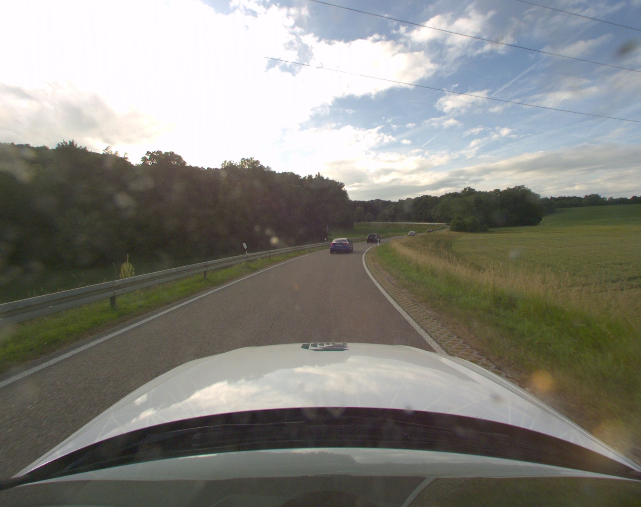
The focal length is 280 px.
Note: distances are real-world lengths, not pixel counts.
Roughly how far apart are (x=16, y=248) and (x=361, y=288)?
2689 inches

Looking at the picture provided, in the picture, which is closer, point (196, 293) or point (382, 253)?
point (196, 293)

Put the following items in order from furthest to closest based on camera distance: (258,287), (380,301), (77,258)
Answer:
(77,258) → (258,287) → (380,301)

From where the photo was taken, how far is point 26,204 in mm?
48404

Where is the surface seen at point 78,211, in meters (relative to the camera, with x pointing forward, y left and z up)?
(54.05, 46.73, 8.08)

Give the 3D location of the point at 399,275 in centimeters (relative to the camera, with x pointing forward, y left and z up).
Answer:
(1114, -308, -82)

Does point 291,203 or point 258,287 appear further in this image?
point 291,203

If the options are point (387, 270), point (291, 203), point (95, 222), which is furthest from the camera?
point (291, 203)

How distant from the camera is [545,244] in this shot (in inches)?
2058

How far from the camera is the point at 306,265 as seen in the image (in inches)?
621

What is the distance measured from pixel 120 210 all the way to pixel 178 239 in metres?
12.1

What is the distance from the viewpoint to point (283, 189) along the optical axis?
256 feet

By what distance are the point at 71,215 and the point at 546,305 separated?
67.9 meters

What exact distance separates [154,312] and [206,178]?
67275mm

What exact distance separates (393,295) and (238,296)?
4123mm

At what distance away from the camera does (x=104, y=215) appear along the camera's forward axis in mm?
57155

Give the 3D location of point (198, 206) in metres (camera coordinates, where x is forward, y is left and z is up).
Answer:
(61.03, 26.59, 10.16)

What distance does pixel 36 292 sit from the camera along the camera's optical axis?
37.1 metres

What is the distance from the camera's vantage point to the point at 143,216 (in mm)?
59038

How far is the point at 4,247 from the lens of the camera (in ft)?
155

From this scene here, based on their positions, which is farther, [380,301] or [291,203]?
[291,203]

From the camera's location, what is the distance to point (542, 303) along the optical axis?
17.5 feet

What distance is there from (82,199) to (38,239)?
16400mm
